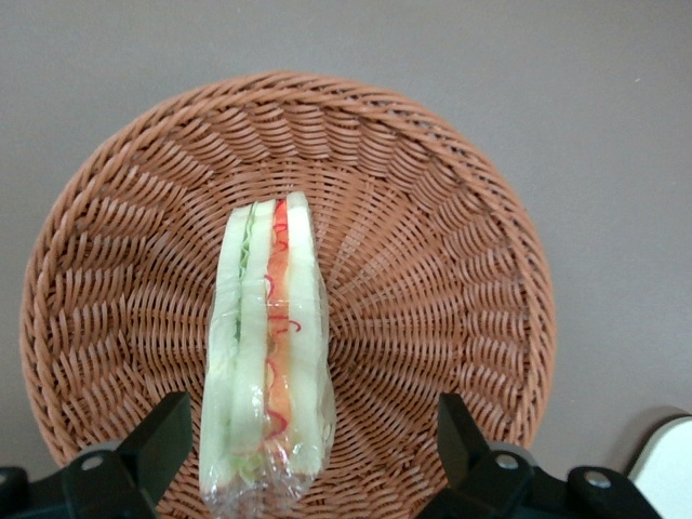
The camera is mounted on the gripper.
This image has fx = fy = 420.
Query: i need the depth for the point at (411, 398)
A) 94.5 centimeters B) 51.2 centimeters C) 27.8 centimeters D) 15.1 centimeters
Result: C
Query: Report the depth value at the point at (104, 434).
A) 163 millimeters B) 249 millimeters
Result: B
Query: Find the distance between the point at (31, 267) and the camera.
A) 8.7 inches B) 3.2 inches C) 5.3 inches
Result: A
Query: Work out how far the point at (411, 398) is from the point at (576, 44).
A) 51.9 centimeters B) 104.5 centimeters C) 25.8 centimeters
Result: C
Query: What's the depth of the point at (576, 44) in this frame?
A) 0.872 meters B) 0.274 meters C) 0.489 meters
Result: B
